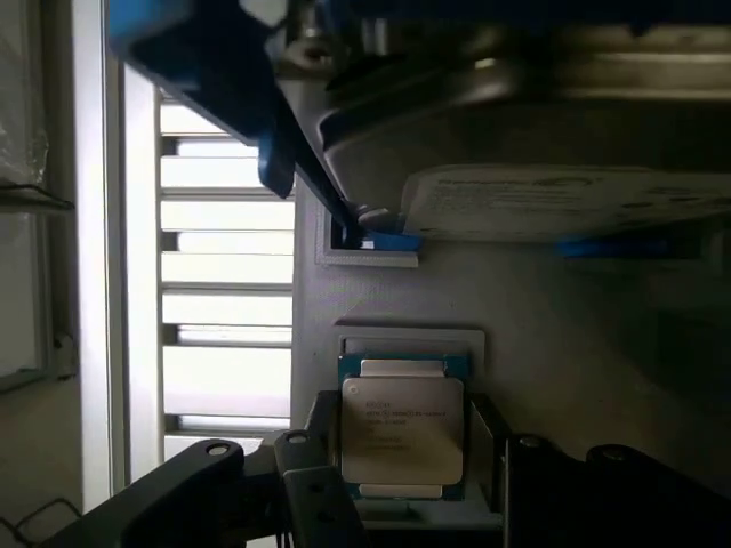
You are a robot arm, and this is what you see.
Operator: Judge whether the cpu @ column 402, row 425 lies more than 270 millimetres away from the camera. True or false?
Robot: false
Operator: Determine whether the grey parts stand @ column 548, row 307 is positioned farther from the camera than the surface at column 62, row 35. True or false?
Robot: false
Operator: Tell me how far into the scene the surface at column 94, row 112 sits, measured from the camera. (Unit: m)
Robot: 0.190 metres
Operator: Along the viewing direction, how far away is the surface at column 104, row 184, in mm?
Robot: 192 millimetres
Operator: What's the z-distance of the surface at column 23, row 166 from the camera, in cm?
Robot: 87.3 centimetres
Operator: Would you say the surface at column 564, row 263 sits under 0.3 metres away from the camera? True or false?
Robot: true
